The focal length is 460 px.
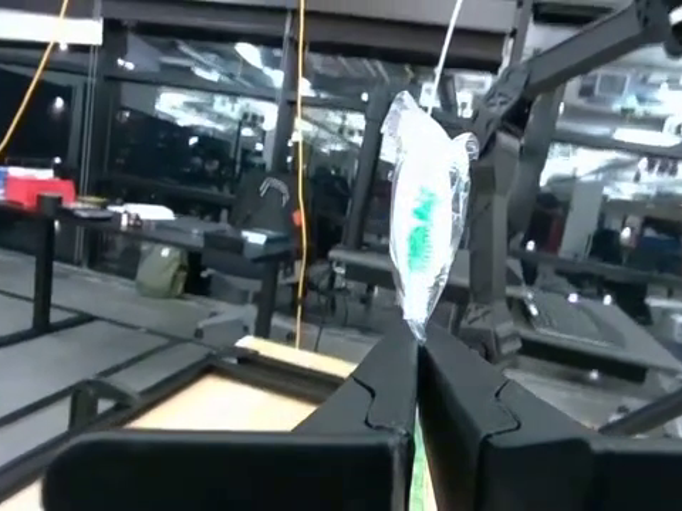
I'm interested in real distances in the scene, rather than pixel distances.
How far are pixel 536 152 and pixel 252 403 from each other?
2.752ft

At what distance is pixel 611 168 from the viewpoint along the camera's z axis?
3.195 metres

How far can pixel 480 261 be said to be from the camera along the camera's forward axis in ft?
1.857

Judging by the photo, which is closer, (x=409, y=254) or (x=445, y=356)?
(x=445, y=356)

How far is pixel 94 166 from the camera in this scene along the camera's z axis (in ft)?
12.966

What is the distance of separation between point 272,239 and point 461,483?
233.0 cm

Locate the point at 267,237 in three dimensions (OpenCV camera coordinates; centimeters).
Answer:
(-36.8, -9.0, 237.4)

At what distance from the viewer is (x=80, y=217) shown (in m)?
2.176

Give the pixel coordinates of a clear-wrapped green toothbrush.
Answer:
(418, 213)

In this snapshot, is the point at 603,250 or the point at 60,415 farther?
the point at 603,250

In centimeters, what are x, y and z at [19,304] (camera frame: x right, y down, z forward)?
(-209.7, 32.1, 311.1)

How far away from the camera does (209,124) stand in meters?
3.746

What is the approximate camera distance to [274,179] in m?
3.322

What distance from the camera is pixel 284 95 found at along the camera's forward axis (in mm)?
3578

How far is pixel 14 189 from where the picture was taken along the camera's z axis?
2.262m

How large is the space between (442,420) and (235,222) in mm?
3342

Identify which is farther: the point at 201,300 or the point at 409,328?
the point at 201,300

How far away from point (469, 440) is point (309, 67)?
3825 mm
